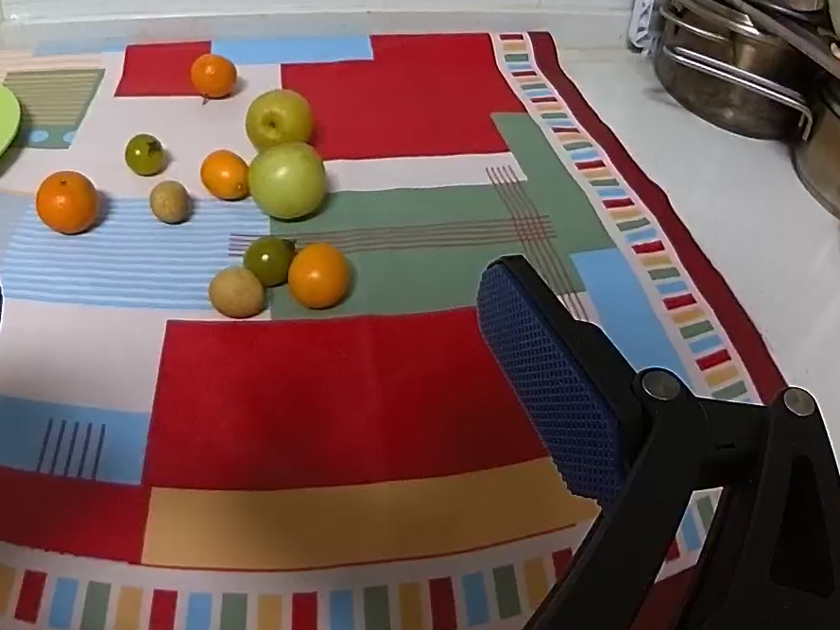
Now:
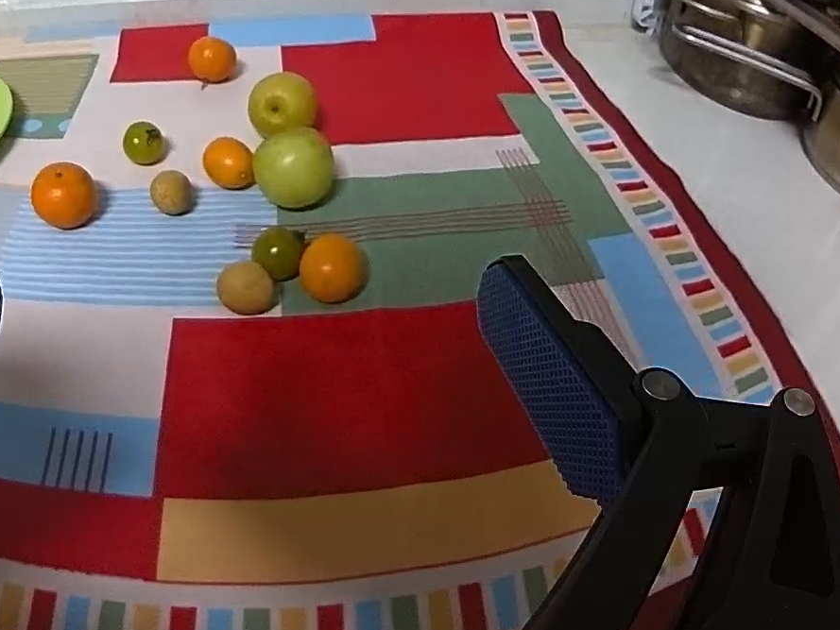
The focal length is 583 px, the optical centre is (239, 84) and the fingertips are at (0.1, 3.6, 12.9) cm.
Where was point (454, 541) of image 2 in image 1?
[428, 536]
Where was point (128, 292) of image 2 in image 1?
[126, 294]
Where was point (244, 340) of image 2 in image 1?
[234, 342]
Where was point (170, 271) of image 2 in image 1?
[167, 276]
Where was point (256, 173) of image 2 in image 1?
[251, 185]
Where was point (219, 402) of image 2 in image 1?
[209, 399]
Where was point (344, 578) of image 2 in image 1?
[321, 567]
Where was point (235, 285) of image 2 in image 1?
[227, 291]
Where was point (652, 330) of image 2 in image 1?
[632, 341]
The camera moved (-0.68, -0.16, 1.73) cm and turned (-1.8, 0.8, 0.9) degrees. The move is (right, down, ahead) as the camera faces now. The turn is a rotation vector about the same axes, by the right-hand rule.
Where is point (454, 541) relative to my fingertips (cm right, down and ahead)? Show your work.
Match in image 1: (428, 536)
Lens distortion: too large to triangulate
Depth ≈ 16.7 cm
Right of the camera ≈ 8.6 cm
Down from the camera ≈ 18.2 cm
Offset = (right, down, depth) − fingertips = (8.6, 18.2, 16.7) − (0.1, 3.6, 12.9) = (8.5, 14.6, 3.8) cm
Between the fingers? no
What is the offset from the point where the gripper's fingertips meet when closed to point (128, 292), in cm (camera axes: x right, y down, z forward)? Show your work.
Match in image 1: (126, 294)
Lens distortion: too large to triangulate
Depth ≈ 30.2 cm
Right of the camera ≈ -6.1 cm
Down from the camera ≈ 11.4 cm
Offset = (right, down, depth) − fingertips = (-6.1, 11.4, 30.2) − (0.1, 3.6, 12.9) = (-6.2, 7.8, 17.3) cm
Between the fingers? no
